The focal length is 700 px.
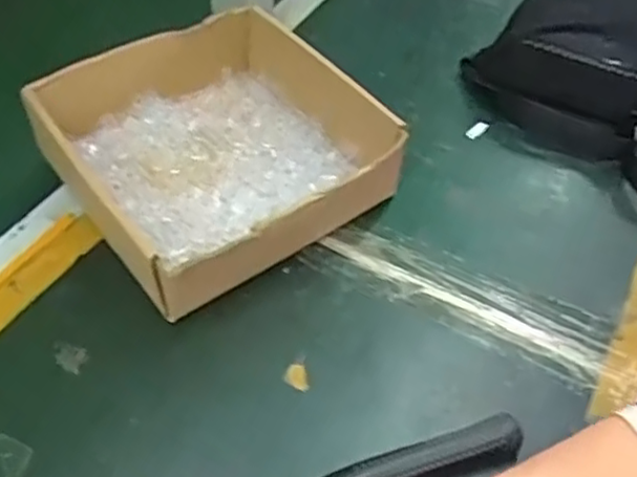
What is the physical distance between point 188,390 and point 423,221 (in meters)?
0.214

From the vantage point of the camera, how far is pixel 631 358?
0.452 meters

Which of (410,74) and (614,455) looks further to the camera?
(410,74)

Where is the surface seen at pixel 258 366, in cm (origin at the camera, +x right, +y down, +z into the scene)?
(-3.8, 8.1, 44.1)

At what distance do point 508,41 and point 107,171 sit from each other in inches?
13.68

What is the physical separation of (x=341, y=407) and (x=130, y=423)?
126mm

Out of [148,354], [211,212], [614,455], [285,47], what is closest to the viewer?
[614,455]

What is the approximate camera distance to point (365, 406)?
16.85 inches

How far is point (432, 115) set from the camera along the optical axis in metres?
0.593

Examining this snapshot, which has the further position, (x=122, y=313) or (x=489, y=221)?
(x=489, y=221)

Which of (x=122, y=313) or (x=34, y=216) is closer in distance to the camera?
(x=122, y=313)

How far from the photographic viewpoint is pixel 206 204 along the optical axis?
50.0cm

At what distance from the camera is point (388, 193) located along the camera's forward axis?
0.527 metres

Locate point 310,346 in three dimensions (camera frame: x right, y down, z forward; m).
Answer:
(-0.005, 0.070, 0.449)

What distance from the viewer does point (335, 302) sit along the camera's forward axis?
471 millimetres

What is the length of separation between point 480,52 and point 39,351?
43.4 centimetres

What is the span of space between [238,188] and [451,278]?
0.546ft

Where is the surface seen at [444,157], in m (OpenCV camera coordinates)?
(0.102, -0.065, 0.564)

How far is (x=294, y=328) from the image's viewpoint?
0.456 metres

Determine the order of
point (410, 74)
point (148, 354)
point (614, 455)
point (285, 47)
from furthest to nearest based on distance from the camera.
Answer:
point (410, 74) > point (285, 47) > point (148, 354) > point (614, 455)

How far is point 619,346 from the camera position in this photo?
1.502ft

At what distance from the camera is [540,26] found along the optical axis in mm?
581

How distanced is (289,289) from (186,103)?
197 millimetres
